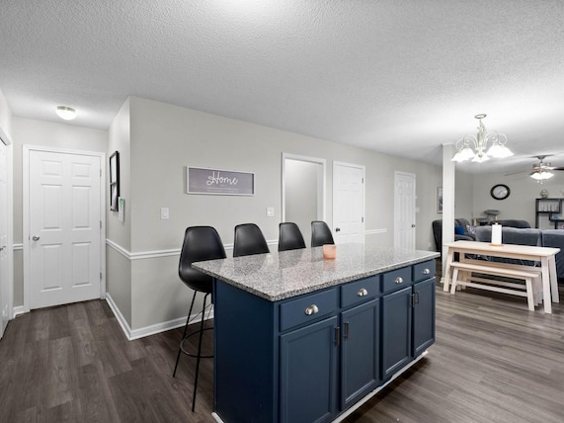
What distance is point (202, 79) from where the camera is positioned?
2.61 metres

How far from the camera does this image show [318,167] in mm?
4944

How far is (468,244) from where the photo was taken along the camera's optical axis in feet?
14.2

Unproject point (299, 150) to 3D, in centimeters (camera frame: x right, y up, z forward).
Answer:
(27, 92, 448)

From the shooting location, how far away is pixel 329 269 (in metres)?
1.90

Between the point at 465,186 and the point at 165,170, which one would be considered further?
the point at 465,186

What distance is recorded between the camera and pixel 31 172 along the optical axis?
3.70 m

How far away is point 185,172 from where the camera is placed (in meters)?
3.32

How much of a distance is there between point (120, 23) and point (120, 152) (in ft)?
5.89

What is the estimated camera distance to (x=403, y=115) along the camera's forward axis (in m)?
3.56

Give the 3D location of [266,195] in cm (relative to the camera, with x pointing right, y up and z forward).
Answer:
(-21, 22, 404)

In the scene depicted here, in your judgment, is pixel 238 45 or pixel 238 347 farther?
pixel 238 45

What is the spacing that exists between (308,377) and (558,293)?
4701 mm

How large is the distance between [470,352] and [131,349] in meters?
3.05

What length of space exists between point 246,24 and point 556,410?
3098 mm

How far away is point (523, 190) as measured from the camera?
28.4ft

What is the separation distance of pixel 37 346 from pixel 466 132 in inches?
227

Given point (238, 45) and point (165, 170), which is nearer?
point (238, 45)

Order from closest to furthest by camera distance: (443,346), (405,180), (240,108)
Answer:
(443,346) → (240,108) → (405,180)

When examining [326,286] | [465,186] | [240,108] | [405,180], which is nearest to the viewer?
[326,286]

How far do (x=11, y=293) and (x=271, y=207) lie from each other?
320cm

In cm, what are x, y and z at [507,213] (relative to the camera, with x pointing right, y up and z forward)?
(690, -8, 894)

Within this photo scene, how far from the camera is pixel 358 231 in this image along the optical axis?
542 cm
